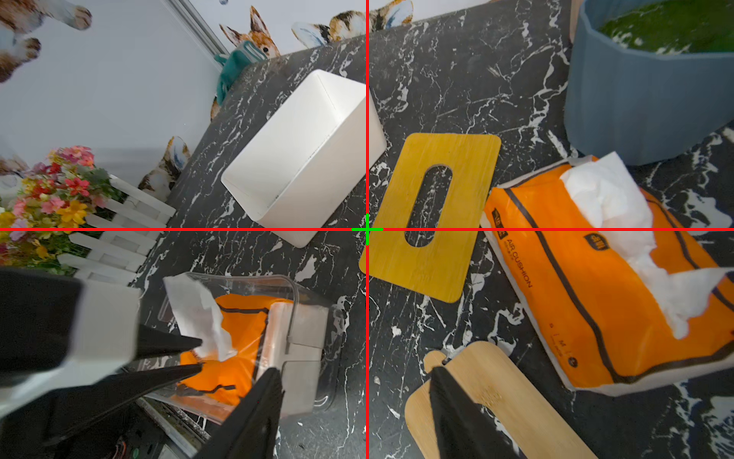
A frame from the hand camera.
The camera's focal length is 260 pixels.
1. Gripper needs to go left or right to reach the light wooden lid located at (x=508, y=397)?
Right
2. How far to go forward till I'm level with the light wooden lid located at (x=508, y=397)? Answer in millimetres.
78 mm
